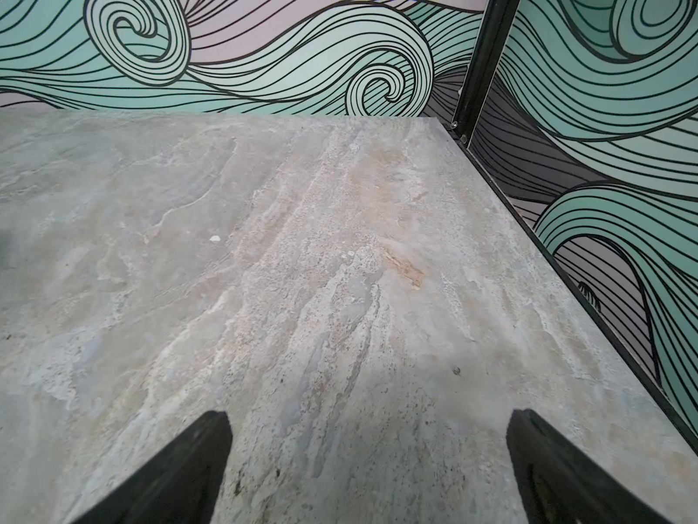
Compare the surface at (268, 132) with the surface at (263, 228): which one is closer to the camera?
The surface at (263, 228)
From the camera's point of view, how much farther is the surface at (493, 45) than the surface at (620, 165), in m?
0.157 m
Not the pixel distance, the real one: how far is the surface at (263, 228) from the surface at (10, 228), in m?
0.198 m
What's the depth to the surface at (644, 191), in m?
0.247 m
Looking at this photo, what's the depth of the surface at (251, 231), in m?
0.269 m
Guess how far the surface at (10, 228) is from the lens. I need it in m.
0.248 m
